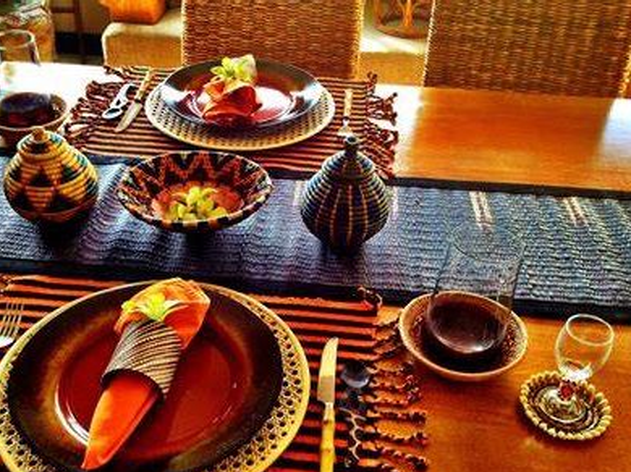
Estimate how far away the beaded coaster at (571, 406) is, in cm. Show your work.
Edges: (520, 406), (610, 406)
Actual size: about 9.3 cm
Size in pixels = 610 - 520 = 90 px
Focal length: about 730 px
Depth = focal length * actual size / size in pixels = 730 * 9.3 / 90 = 75.4 cm
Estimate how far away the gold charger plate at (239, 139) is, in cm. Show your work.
Edges: (145, 115), (333, 119)
Actual size: about 30.9 cm
Size in pixels = sqrt((333 - 145)^2 + (119 - 115)^2) = 188 px
Depth = focal length * actual size / size in pixels = 730 * 30.9 / 188 = 120.0 cm
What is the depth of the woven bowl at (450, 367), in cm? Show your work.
Edges: (397, 327), (527, 351)
Actual size: about 14.6 cm
Size in pixels = sqrt((527 - 397)^2 + (351 - 327)^2) = 132 px
Depth = focal length * actual size / size in pixels = 730 * 14.6 / 132 = 80.7 cm
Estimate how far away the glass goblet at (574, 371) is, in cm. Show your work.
Edges: (597, 316), (551, 418)
Actual size: about 11.6 cm
Size in pixels = sqrt((597 - 551)^2 + (418 - 316)^2) = 112 px
Depth = focal length * actual size / size in pixels = 730 * 11.6 / 112 = 75.6 cm
